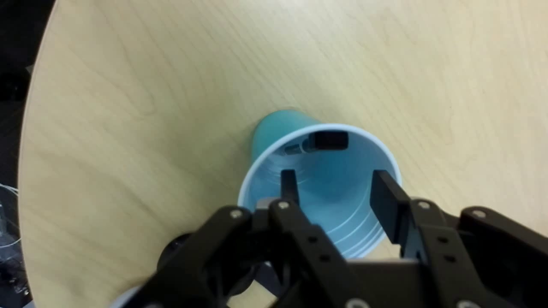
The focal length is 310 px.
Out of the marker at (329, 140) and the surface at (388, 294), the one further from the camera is the marker at (329, 140).
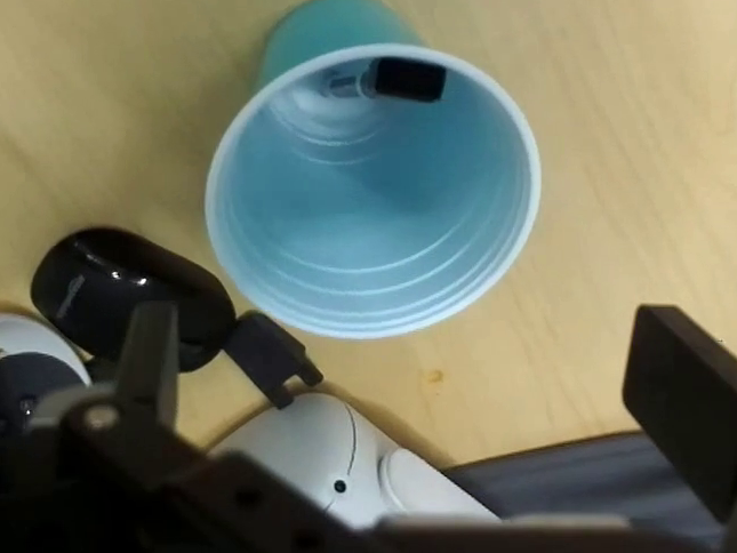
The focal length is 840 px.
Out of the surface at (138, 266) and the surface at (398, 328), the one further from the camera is the surface at (138, 266).
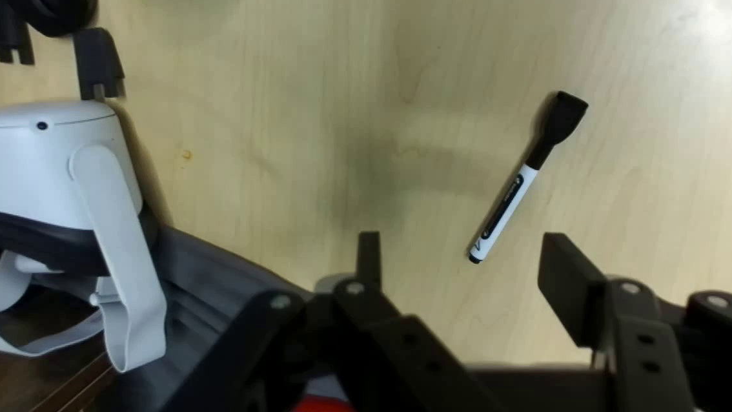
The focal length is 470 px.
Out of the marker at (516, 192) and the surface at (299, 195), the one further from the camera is the surface at (299, 195).
